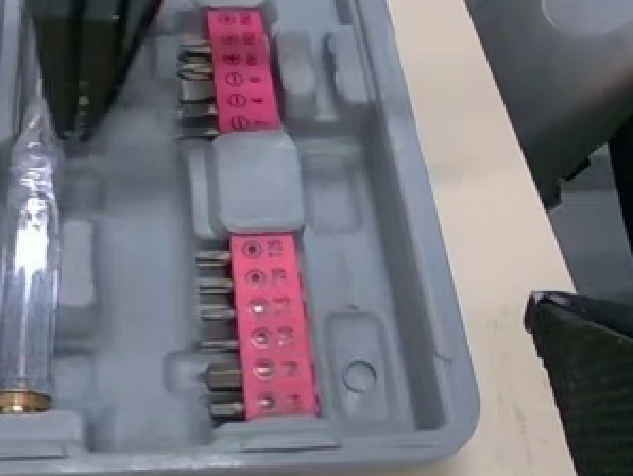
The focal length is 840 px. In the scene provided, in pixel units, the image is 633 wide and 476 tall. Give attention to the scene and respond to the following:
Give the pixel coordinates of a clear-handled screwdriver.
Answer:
(26,273)

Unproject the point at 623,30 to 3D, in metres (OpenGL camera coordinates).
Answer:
(0.123, 0.084, -0.365)

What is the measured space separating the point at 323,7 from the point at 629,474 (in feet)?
0.65

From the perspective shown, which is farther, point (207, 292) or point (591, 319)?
point (207, 292)

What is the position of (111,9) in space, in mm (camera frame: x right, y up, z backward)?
(-46, 51, -185)

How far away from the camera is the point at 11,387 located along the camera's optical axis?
0.18m

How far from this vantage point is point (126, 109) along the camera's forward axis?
0.737ft

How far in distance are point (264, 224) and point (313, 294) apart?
0.067 feet

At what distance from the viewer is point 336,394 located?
0.629ft

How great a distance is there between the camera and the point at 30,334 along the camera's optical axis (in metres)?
0.18

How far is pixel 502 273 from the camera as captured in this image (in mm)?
228

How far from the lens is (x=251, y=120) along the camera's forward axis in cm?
22.2

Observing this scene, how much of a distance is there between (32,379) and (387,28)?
14.0cm

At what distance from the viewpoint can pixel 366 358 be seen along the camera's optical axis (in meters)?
0.20

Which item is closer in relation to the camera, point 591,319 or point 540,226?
point 591,319

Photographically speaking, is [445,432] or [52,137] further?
[52,137]

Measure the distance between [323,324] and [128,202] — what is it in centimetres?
5.8

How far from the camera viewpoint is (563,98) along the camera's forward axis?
0.39m
